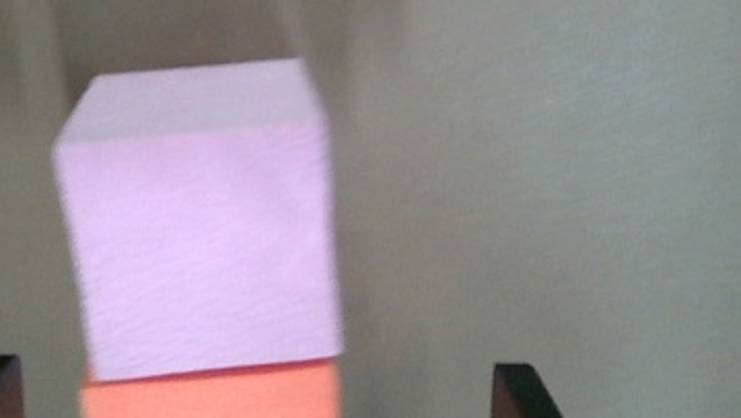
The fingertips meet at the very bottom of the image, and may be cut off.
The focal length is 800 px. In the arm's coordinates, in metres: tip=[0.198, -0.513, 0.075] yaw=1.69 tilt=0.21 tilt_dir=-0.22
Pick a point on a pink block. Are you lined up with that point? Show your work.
Pink block: pixel (190, 169)
Spot straight below the gripper: (271, 339)
Error right in the picture ≈ -0.016 m
Error up in the picture ≈ 0.044 m
Picture right, in the arm's axes = (cos(yaw), sin(yaw)) = (cos(1.69), sin(1.69)) = (-0.119, 0.993)
Picture up, in the arm's axes = (-sin(yaw), cos(yaw)) = (-0.993, -0.119)
Move = error right · picture right + error up · picture up = -0.016 · (-0.119, 0.993) + 0.044 · (-0.993, -0.119) = (-0.042, -0.021) m
Target = tip + move = (0.198, -0.513) + (-0.042, -0.021) = (0.156, -0.534) m
Length of the move = √((-0.042)² + (-0.021)²) = 0.047 m
Lined up (within 0.02 m)? 0.047 ≥ 0.02, so no
